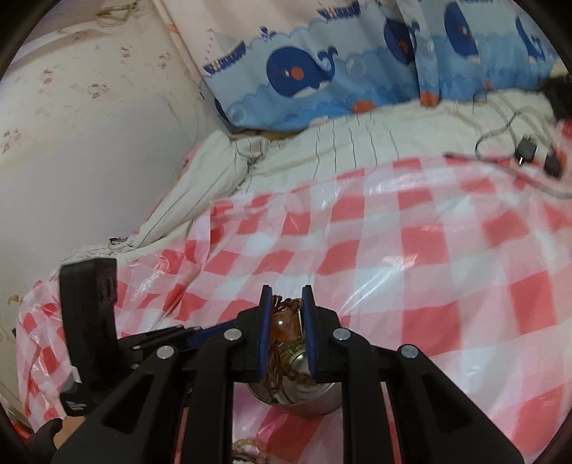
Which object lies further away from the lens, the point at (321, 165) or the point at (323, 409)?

The point at (321, 165).

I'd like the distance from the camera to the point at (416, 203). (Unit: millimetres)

282 mm.

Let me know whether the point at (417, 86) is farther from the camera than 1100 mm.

No.

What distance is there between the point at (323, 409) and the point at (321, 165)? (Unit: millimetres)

551 mm.

